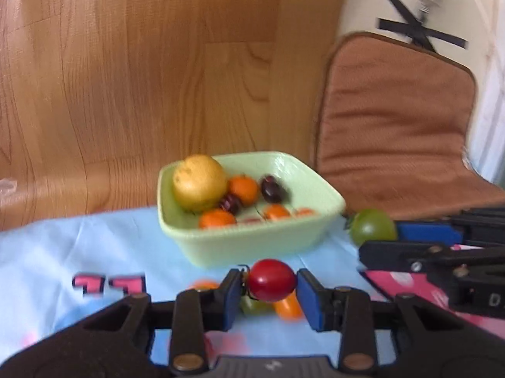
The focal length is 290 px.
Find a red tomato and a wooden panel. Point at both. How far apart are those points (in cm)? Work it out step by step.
Red tomato: pixel (271, 280), depth ≈ 14.3 cm
Wooden panel: pixel (134, 59), depth ≈ 27.3 cm
Gap in the image plane ≈ 26.2 cm
Depth gap = 27.3 − 14.3 = 13.0 cm
Distance = √(gap in the image plane² + depth gap²) = √(26.2² + 13.0²) = 29.2 cm
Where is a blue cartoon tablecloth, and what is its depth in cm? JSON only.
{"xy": [53, 252], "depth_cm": 24.7}
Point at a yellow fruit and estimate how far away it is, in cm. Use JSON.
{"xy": [199, 181], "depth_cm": 30.3}
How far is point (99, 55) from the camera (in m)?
0.253
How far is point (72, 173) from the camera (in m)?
0.327
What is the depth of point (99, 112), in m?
0.297
